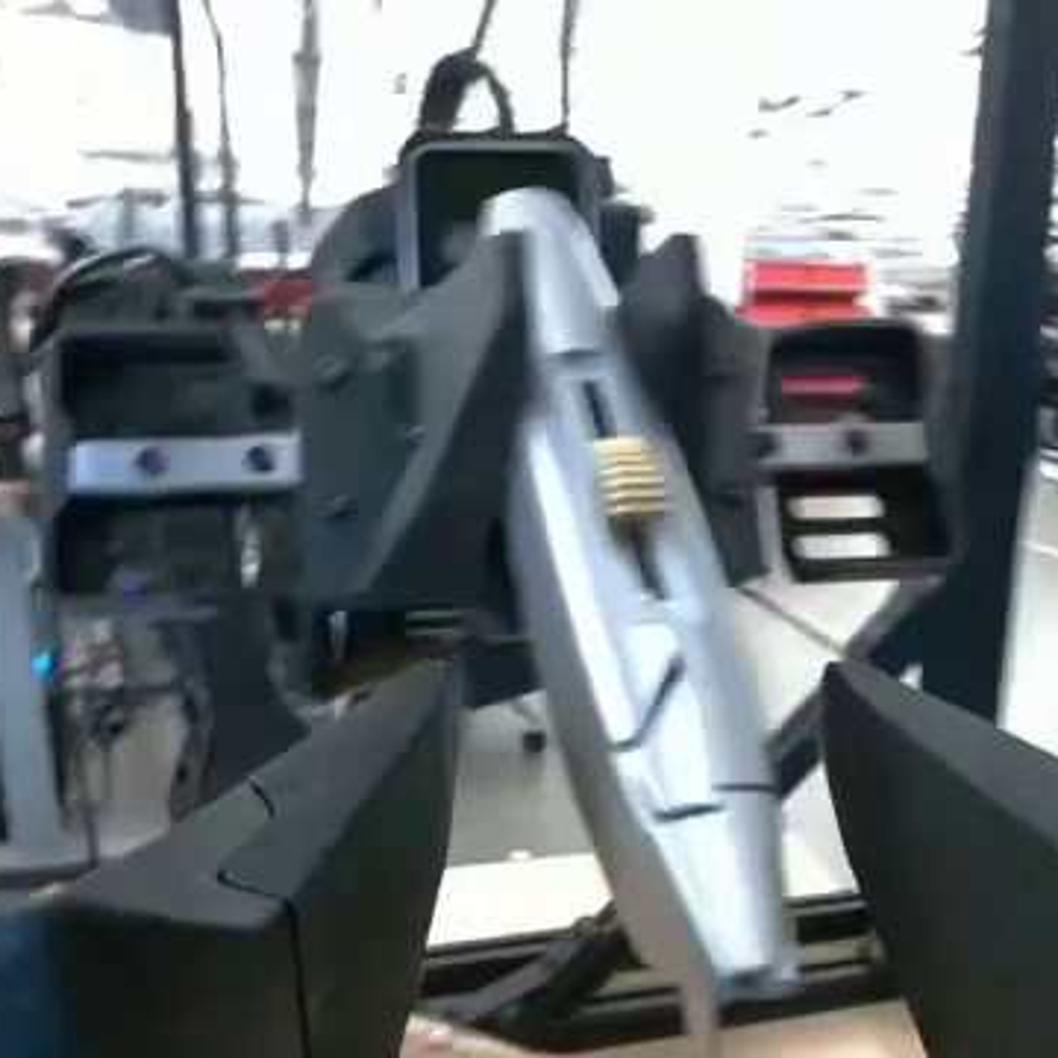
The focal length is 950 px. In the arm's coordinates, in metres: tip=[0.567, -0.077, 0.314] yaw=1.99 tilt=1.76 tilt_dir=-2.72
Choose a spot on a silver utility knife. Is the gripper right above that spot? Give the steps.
Silver utility knife: at (621, 677)
Where the gripper would land: (640, 871)
Error right in the image ≈ -0.002 m
Error up in the image ≈ 0.014 m
Image right, in the arm's axes = (cos(yaw), sin(yaw)) = (cos(1.99), sin(1.99)) = (-0.407, 0.913)
Image up, in the arm's axes = (-sin(yaw), cos(yaw)) = (-0.913, -0.407)
Move = error right · image right + error up · image up = -0.002 · (-0.407, 0.913) + 0.014 · (-0.913, -0.407) = (-0.012, -0.008) m
Goal = tip + move = (0.567, -0.077) + (-0.012, -0.008) = (0.555, -0.085) m
Distance to move = √((-0.012)² + (-0.008)²) = 0.014 m
Lined up (within 0.02 m)? 0.014 < 0.02, so yes
